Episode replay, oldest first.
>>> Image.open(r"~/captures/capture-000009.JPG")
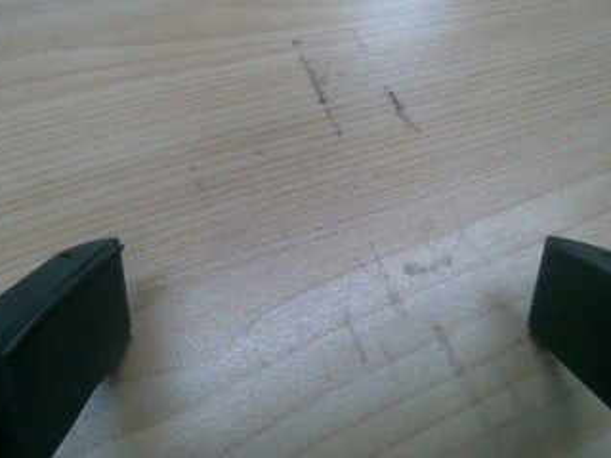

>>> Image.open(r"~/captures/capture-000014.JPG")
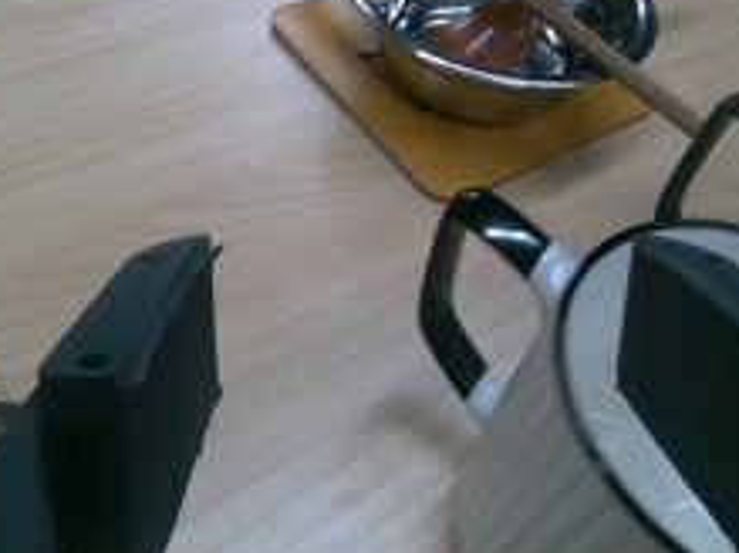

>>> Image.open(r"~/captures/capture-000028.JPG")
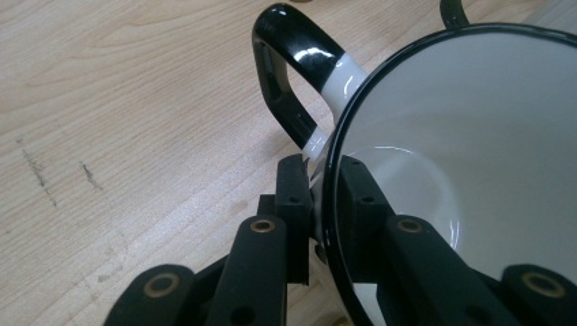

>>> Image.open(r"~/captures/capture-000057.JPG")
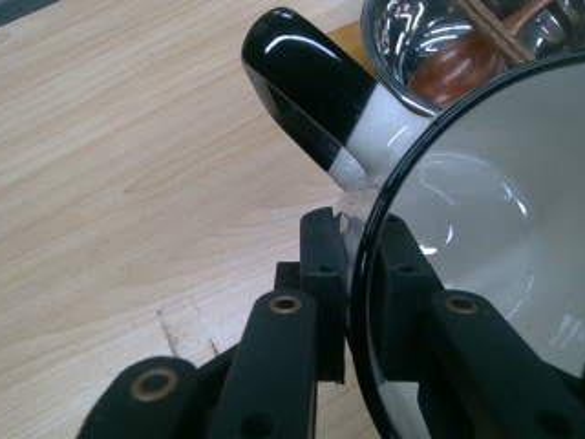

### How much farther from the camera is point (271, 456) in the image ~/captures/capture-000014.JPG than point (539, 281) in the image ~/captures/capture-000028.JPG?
16.5 centimeters

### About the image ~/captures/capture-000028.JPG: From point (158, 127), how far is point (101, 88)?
3.9 centimeters

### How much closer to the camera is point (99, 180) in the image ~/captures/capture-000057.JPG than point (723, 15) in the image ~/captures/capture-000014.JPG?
15.5 centimeters

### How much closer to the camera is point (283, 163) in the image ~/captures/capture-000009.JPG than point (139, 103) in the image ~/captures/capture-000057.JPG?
16.0 centimeters

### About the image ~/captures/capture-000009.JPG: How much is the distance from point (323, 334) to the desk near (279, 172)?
4.6 centimeters

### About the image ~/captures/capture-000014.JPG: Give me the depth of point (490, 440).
18.2 centimeters

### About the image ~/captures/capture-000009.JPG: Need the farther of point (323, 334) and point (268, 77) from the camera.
point (268, 77)

